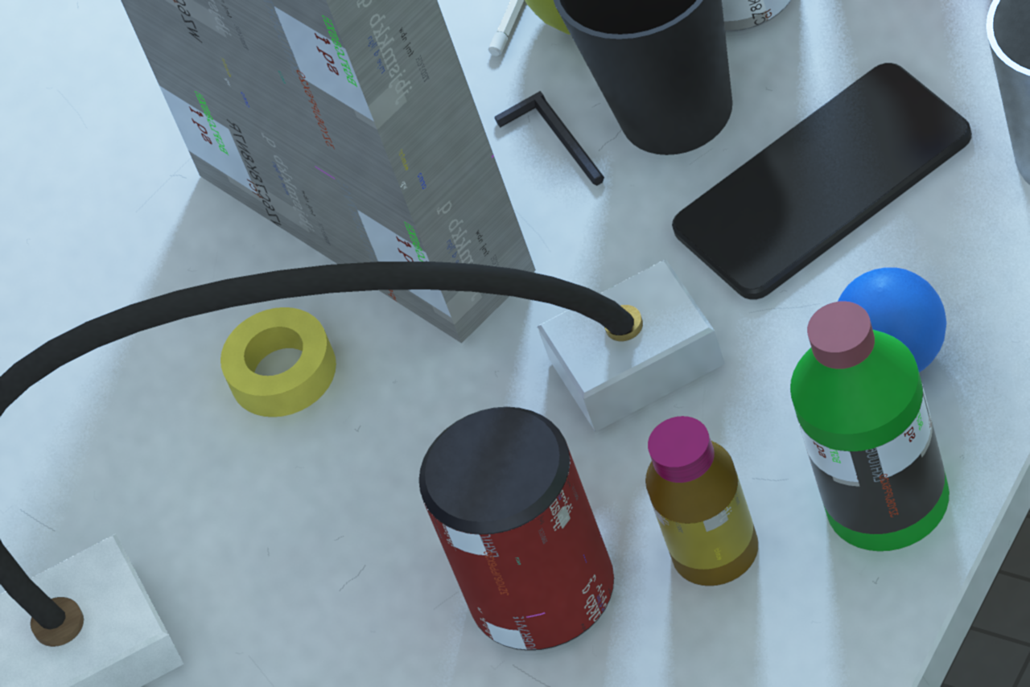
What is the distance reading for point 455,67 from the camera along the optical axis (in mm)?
2154

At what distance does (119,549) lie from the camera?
219.7 centimetres

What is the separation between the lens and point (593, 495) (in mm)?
2189

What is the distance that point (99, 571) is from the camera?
86.27 inches

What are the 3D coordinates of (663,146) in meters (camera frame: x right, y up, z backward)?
(0.079, 0.105, -2.305)

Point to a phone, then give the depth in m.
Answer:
(821, 180), 2.267 m

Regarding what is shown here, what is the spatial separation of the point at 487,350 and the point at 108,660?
0.26m

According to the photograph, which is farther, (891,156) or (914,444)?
(891,156)

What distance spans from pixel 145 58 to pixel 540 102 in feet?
0.80

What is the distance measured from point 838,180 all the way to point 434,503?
327 mm

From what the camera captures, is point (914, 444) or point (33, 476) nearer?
point (914, 444)

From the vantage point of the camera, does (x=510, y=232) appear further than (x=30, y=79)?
No

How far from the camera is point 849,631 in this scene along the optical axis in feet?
6.90

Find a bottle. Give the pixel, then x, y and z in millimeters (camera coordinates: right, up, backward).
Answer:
(699, 503), at (89, -77, -2087)

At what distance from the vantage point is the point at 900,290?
2.15 m

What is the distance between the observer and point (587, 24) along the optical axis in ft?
7.52

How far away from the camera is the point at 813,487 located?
2.16m

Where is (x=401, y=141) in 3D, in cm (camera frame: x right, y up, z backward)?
(-5.6, 10.0, -215.0)

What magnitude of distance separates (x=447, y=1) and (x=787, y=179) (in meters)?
0.25
